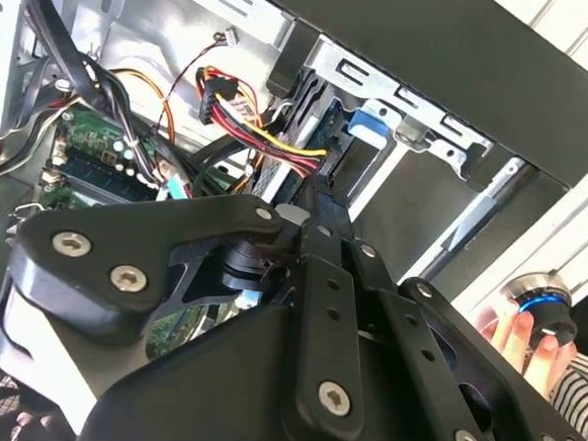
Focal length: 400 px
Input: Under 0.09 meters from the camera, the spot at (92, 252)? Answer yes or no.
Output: yes
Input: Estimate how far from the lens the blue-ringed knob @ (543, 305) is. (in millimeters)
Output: 392 millimeters
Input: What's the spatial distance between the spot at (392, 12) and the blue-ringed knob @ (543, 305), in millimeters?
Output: 370 millimeters
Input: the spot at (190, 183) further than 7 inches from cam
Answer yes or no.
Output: yes
